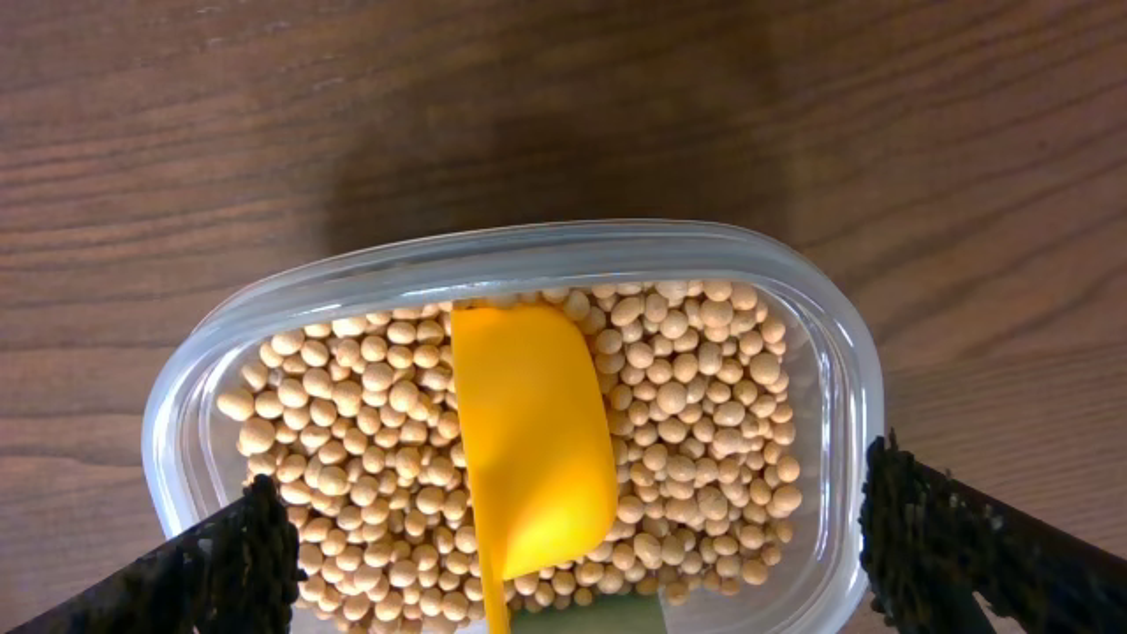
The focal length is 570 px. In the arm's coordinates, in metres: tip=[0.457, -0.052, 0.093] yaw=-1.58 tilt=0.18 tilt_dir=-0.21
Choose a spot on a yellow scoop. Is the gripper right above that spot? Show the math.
Yellow scoop: pixel (530, 402)
Going straight down, the gripper lands at: (552, 434)
Offset right in the picture ≈ -0.004 m
Offset up in the picture ≈ 0.007 m
Picture right, in the arm's axes = (cos(yaw), sin(yaw)) = (cos(-1.58), sin(-1.58)) = (-0.009, -1.000)
Picture up, in the arm's axes = (-sin(yaw), cos(yaw)) = (1.000, -0.009)
Move = offset right · picture right + offset up · picture up = -0.004 · (-0.009, -1.000) + 0.007 · (1.000, -0.009) = (0.007, 0.004) m
New position = tip + move = (0.457, -0.052) + (0.007, 0.004) = (0.464, -0.048) m
Length of the move = √(0.007² + 0.004²) = 0.008 m
Lined up (within 0.02 m)? 0.008 < 0.02, so yes
